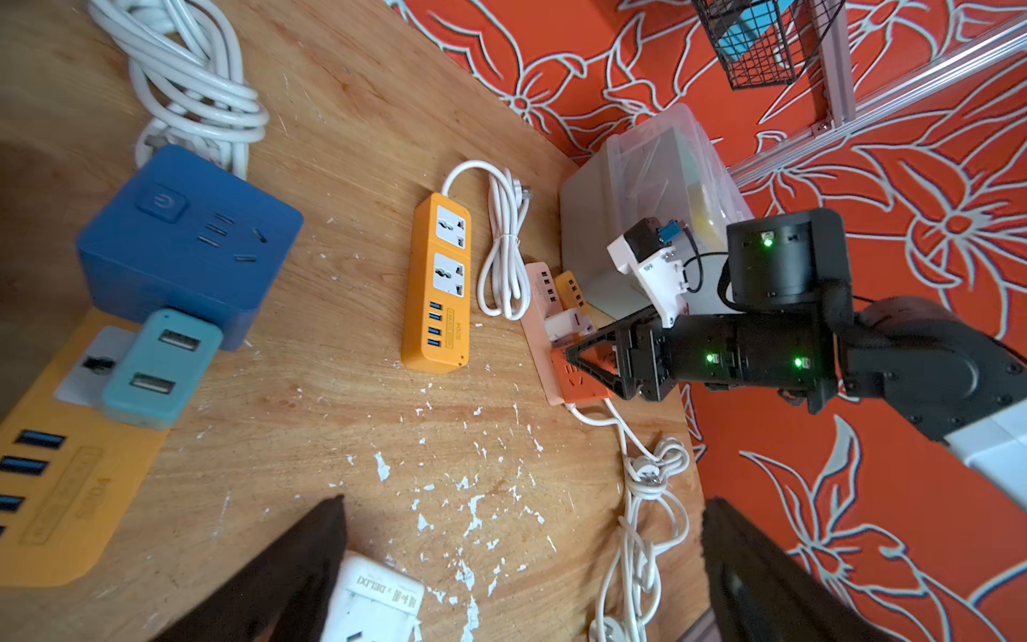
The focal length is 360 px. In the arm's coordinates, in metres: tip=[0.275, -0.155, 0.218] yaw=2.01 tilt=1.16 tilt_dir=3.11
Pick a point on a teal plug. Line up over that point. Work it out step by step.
Teal plug: at (155, 380)
Where the gripper would land: (279, 514)
Gap right in the picture ~ -0.078 m
Gap up in the picture ~ 0.044 m
Picture right, in the arm's axes = (cos(yaw), sin(yaw)) = (cos(2.01), sin(2.01)) = (-0.425, 0.905)
Picture up, in the arm's axes = (-sin(yaw), cos(yaw)) = (-0.905, -0.425)
Move = gap right * picture right + gap up * picture up = -0.078 * (-0.425, 0.905) + 0.044 * (-0.905, -0.425) = (-0.007, -0.089) m
Target = tip + move = (0.275, -0.155) + (-0.007, -0.089) = (0.268, -0.244) m
Length of the move = sqrt((-0.007)**2 + (-0.089)**2) = 0.089 m
Lined up to begin with (within 0.02 m)? 0.089 >= 0.02, so no
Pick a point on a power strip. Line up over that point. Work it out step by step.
Power strip: at (436, 326)
Where the gripper would land: (279, 514)
Gap right in the picture ~ 0.073 m
Gap up in the picture ~ 0.132 m
Picture right, in the arm's axes = (cos(yaw), sin(yaw)) = (cos(2.01), sin(2.01)) = (-0.425, 0.905)
Picture up, in the arm's axes = (-sin(yaw), cos(yaw)) = (-0.905, -0.425)
Move = gap right * picture right + gap up * picture up = 0.073 * (-0.425, 0.905) + 0.132 * (-0.905, -0.425) = (-0.150, 0.010) m
Target = tip + move = (0.275, -0.155) + (-0.150, 0.010) = (0.125, -0.145) m
Length of the move = sqrt((-0.150)**2 + 0.010**2) = 0.150 m
Lined up to begin with (within 0.02 m)? 0.150 >= 0.02, so no
